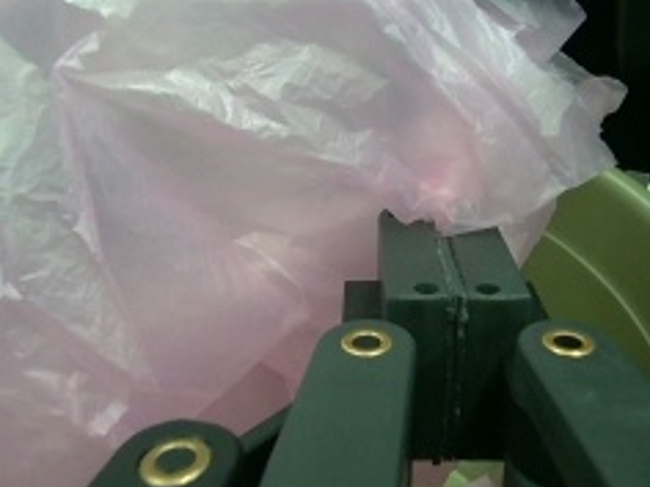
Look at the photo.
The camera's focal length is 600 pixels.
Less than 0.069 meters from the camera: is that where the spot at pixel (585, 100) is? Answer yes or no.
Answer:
No.
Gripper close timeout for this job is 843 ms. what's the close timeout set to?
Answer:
843 ms
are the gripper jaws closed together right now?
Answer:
Yes, the two jaws are pressed together.
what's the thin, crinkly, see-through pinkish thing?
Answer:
It looks like a plastic bag.
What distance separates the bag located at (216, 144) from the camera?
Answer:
Approximately 0.109 meters.
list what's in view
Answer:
pink plastic bag, dark gripper, curved olive-green object
